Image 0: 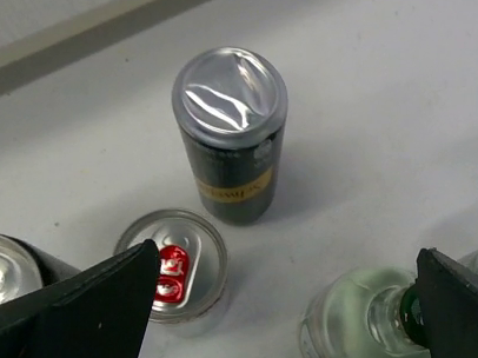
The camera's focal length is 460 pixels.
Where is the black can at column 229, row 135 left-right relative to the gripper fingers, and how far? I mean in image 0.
Left by 3.0 cm

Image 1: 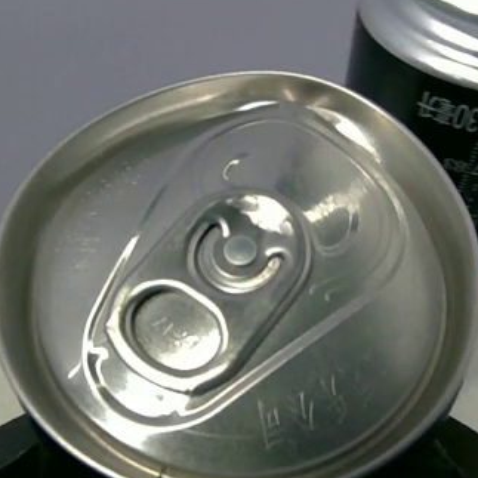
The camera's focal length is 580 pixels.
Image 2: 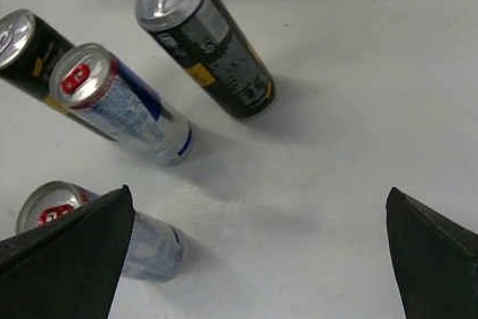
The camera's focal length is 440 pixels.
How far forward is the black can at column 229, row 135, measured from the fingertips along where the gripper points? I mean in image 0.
Approximately 8.0 cm

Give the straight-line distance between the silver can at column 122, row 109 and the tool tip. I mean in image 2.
Approximately 21.5 cm

